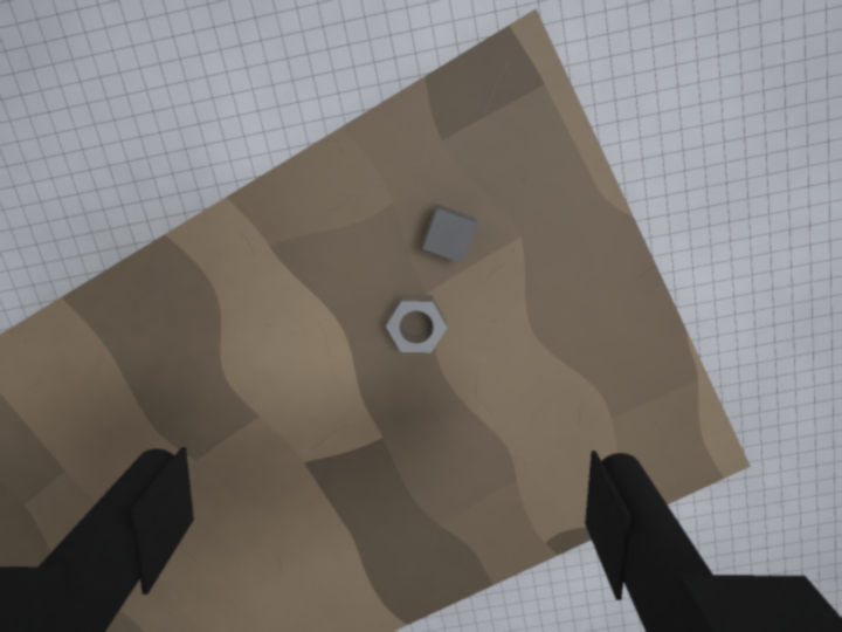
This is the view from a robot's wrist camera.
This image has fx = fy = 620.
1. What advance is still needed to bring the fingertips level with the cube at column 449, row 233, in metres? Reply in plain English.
In the pointing direction, the distance still to close between the jaws and the cube at column 449, row 233 is 0.132 m.
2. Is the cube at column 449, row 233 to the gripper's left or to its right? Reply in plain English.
Compared with the jaws, the cube at column 449, row 233 is off to the right.
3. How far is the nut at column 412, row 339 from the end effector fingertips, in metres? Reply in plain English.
The distance separating the nut at column 412, row 339 from the fingertips is 0.143 m.
